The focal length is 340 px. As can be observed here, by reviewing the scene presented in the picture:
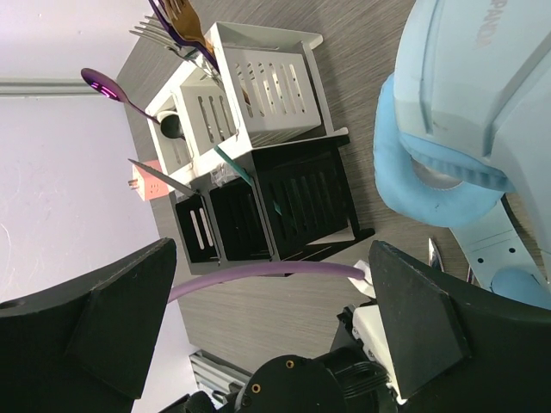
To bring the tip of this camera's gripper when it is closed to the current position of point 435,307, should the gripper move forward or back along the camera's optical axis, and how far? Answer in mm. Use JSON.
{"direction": "back", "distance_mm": 61}

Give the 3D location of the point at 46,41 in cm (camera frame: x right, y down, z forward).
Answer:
(-42.8, -30.6, 62.1)

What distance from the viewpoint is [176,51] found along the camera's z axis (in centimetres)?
28.4

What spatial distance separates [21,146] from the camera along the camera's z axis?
71.8cm

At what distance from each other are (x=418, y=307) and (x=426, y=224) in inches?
9.23

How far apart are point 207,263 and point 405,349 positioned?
11.63 inches

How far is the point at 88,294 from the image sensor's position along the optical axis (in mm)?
83

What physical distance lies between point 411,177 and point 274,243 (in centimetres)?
11.7

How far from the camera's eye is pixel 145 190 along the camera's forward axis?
689 mm

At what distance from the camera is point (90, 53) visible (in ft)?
2.28

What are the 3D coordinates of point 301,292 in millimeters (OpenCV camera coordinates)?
(35, 121, 473)

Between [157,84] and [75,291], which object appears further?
[157,84]

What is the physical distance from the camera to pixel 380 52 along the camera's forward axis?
1.003 ft

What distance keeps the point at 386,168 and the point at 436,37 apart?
11.5 cm

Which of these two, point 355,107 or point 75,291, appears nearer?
point 75,291

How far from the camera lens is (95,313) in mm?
85

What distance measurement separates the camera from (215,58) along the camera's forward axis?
285mm

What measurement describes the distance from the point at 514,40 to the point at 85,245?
0.84 m

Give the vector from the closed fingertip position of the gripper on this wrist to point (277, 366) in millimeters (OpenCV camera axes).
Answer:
(3, 66, 28)

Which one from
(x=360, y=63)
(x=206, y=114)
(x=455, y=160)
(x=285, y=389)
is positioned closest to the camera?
(x=455, y=160)

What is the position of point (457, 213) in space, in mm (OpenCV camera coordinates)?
(128, 5, 237)

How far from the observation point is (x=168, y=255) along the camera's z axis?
140 mm

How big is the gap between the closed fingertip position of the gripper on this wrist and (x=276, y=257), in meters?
0.13

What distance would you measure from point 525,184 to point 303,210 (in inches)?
8.47

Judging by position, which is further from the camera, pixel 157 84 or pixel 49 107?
pixel 49 107

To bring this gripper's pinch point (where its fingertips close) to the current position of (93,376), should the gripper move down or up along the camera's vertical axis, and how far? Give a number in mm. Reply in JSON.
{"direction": "down", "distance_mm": 25}

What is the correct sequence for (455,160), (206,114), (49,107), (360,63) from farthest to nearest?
1. (49,107)
2. (206,114)
3. (360,63)
4. (455,160)
